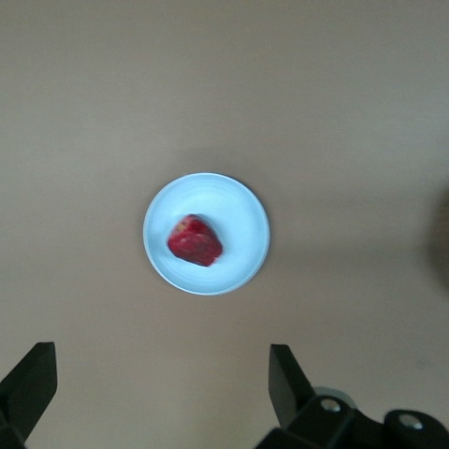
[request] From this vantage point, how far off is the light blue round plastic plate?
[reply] 0.585 m
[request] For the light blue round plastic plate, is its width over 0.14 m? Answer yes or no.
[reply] yes
